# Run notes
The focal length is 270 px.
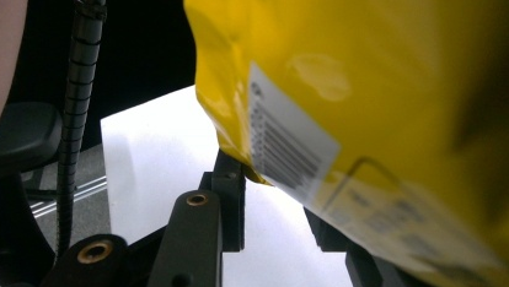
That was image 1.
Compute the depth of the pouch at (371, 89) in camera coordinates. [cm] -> By my estimate, the pouch at (371, 89) is 4.1 centimeters from the camera.
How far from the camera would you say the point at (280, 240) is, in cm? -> The estimated depth of the point at (280, 240) from the camera is 21.5 centimeters.
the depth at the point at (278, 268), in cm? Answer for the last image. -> Along the camera's viewing axis, the point at (278, 268) is 20.0 centimeters out.
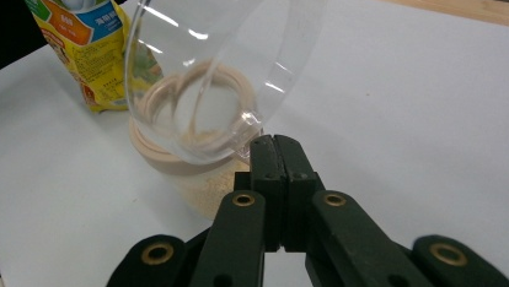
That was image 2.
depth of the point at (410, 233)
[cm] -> The point at (410, 233) appears at a camera distance of 18.1 centimeters.
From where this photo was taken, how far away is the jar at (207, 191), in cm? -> The distance from the camera to the jar at (207, 191) is 16.7 centimeters.
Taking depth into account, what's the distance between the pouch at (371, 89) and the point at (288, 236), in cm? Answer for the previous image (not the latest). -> The distance separating the pouch at (371, 89) and the point at (288, 236) is roughly 19.4 centimeters.
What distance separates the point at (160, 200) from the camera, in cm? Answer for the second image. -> By my estimate, the point at (160, 200) is 23.2 centimeters from the camera.
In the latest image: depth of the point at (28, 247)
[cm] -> From where the picture was taken, the point at (28, 247) is about 22.8 centimeters away.
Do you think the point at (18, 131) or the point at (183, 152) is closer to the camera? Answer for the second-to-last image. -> Looking at the point at (18, 131) and the point at (183, 152), what sits nearer the lens is the point at (18, 131).
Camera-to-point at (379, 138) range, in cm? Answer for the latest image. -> Along the camera's viewing axis, the point at (379, 138) is 23.0 centimeters out.
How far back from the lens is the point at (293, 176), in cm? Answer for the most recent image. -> By my estimate, the point at (293, 176) is 8.1 centimeters from the camera.
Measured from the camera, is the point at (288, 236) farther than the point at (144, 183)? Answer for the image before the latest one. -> No.
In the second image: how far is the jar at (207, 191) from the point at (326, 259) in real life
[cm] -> A straight line from the point at (326, 259) to the jar at (207, 191) would be 11.1 centimeters long.
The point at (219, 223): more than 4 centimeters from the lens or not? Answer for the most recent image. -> Yes.
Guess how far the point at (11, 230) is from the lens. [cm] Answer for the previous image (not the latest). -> The depth of the point at (11, 230) is 27.1 centimeters.
